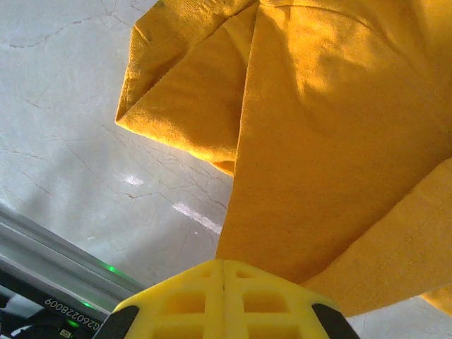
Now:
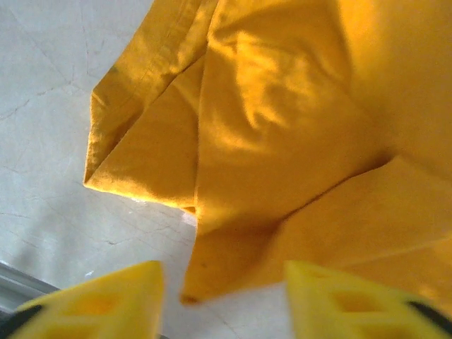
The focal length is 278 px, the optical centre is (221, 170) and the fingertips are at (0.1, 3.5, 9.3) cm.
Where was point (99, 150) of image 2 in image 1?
[135, 87]
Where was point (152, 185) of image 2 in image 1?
[190, 130]
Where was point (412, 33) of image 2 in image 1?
out of view
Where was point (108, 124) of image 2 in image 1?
[148, 61]
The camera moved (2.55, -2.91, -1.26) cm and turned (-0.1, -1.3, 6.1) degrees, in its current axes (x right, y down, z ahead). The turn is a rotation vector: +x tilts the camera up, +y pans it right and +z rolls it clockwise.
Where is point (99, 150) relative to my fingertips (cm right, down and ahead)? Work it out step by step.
Same point in image 1: (135, 87)
Lens distortion: small
Without the rotation = (135, 87) rotated by (0.1, 1.3, -6.1) degrees = (134, 96)
Parallax in y = 96 - 150 = -54 px
Pixels from centre = 96 - 170 = -74 px
Depth = (focal length * move down - pixels from centre * move ahead) / parallax = (278 * (-2.91) - (-74) * (-1.26)) / (-54) = (-808.98 - 93.24) / (-54) = -902.22 / (-54) = 16.7 cm
Right of the camera = (x - centre x) * depth / focal length = (99 - 221) * 16.7 / 278 = -7.3 cm
Down from the camera = (y - centre y) * depth / focal length = (150 - 170) * 16.7 / 278 = -1.2 cm
Offset = (right, down, depth) - fingertips = (-7.3, -1.2, 16.7) - (0.1, 3.5, 9.3) = (-7.4, -4.7, 7.4) cm
Between the fingers? no
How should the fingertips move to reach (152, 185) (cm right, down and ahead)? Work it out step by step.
Same point in image 1: (190, 130)
Lens distortion: small
Without the rotation = (190, 130) rotated by (0.1, 1.3, -6.1) degrees = (192, 133)
Parallax in y = 133 - 185 = -52 px
Pixels from centre = 133 - 170 = -37 px
Depth = (focal length * move down - pixels from centre * move ahead) / parallax = (278 * (-2.91) - (-37) * (-1.26)) / (-52) = (-808.98 - 46.62) / (-52) = -855.6 / (-52) = 16.5 cm
Right of the camera = (x - centre x) * depth / focal length = (152 - 221) * 16.5 / 278 = -4.1 cm
Down from the camera = (y - centre y) * depth / focal length = (185 - 170) * 16.5 / 278 = 0.9 cm
Offset = (right, down, depth) - fingertips = (-4.1, 0.9, 16.5) - (0.1, 3.5, 9.3) = (-4.2, -2.6, 7.2) cm
Between the fingers? no
